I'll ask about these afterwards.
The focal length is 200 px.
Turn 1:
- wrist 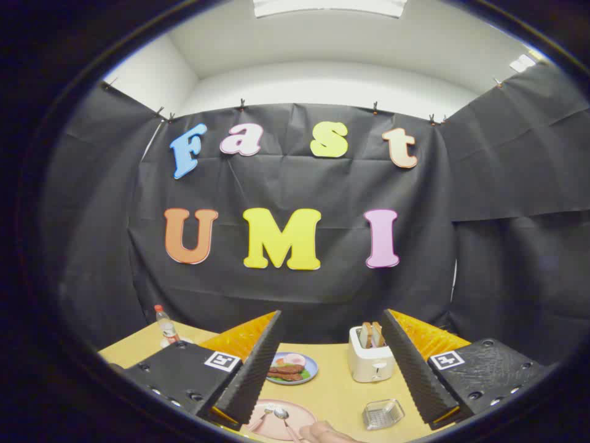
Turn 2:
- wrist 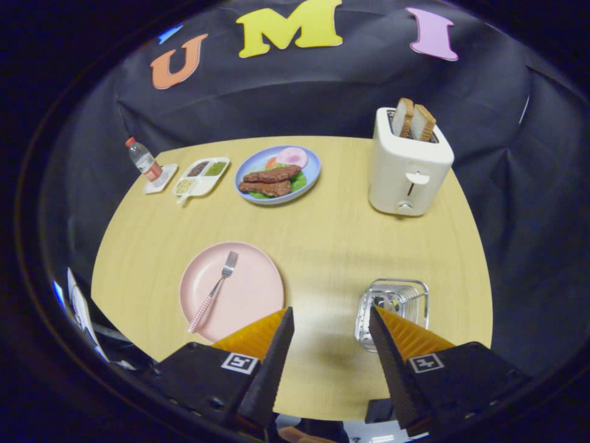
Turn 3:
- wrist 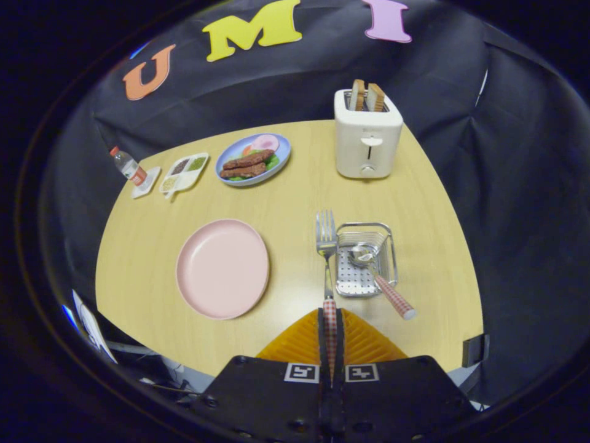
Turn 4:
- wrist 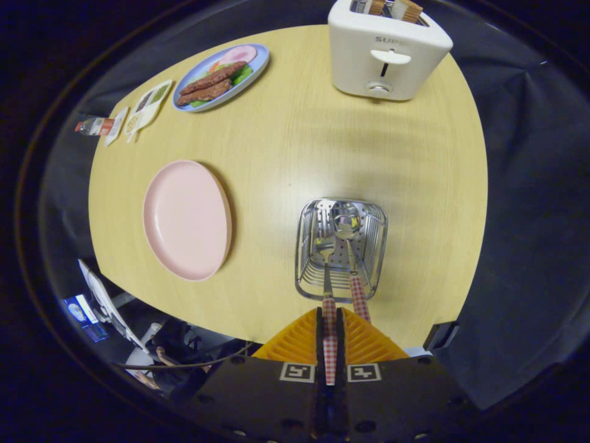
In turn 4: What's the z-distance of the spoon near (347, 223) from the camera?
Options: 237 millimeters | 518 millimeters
237 millimeters
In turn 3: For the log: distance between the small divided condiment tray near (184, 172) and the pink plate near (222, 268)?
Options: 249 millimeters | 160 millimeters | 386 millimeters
386 millimeters
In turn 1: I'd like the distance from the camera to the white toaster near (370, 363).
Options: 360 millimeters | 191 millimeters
360 millimeters
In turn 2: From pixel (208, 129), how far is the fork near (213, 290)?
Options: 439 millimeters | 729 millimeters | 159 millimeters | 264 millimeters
729 millimeters
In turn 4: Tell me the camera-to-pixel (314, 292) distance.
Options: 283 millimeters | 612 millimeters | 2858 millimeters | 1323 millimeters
283 millimeters
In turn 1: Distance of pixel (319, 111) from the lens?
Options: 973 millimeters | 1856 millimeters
973 millimeters
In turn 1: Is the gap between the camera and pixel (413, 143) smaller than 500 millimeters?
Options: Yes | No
No
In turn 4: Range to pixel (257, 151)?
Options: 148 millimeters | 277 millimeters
277 millimeters
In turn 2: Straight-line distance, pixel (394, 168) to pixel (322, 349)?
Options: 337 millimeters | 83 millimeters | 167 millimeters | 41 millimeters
337 millimeters
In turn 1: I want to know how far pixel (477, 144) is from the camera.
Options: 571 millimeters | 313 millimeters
571 millimeters
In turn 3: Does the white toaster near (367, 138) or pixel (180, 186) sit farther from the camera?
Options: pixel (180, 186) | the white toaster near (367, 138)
pixel (180, 186)
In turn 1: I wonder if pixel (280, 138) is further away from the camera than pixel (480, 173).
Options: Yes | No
Yes
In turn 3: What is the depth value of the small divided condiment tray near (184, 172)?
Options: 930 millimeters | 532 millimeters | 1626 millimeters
532 millimeters
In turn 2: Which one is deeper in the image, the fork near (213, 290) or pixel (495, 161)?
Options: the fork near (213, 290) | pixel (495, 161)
pixel (495, 161)
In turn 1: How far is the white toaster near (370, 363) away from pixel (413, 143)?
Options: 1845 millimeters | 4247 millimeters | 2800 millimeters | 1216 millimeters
1216 millimeters
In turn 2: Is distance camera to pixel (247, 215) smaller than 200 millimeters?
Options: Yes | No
No
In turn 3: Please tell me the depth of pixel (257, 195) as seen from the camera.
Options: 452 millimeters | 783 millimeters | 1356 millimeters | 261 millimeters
452 millimeters
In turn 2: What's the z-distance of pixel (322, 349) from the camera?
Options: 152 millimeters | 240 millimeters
240 millimeters
